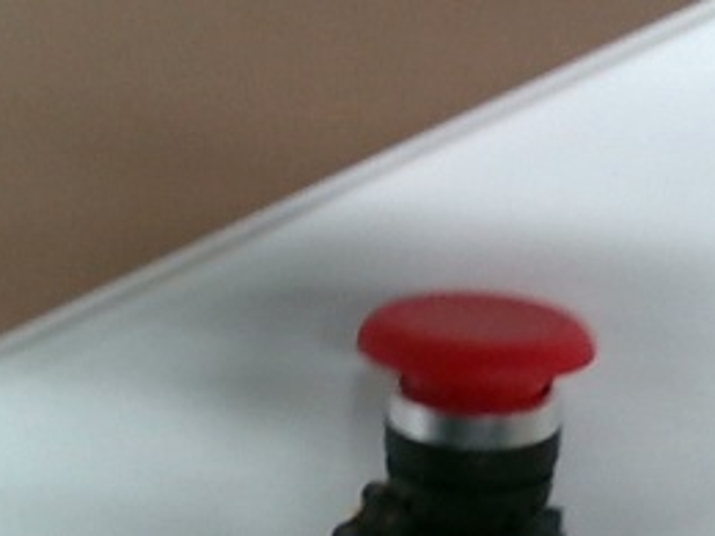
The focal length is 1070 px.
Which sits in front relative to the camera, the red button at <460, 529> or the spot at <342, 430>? the red button at <460, 529>
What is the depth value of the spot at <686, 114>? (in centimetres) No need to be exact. ~19 centimetres
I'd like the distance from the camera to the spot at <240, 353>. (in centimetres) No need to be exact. ~22 centimetres
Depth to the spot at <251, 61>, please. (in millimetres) ~349 millimetres
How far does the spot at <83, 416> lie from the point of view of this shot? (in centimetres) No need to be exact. ~23 centimetres
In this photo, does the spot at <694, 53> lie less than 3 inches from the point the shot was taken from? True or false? false
